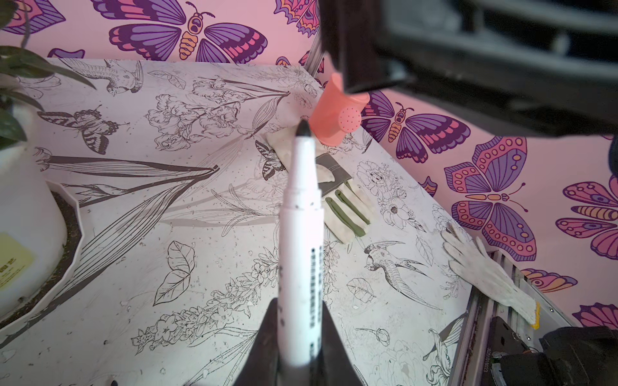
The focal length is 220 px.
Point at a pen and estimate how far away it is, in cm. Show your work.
Location: (301, 323)
Opposite edges: (278, 252), (322, 253)
Apparent size = sqrt((322 - 278)**2 + (253 - 252)**2) = 44 px
True size ~ 1.2 cm
Distance from the camera = focal length * true size / apparent size = 220 * 1.2 / 44 = 6.0 cm
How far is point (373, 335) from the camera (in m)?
0.29
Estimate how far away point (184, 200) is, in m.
0.29
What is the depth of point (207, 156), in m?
0.35
